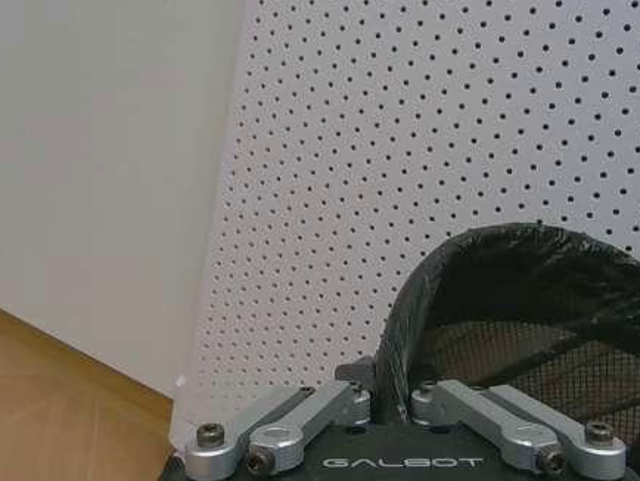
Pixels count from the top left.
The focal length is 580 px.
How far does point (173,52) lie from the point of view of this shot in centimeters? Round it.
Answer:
64
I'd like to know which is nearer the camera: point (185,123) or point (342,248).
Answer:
point (342,248)
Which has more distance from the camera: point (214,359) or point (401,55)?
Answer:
point (214,359)
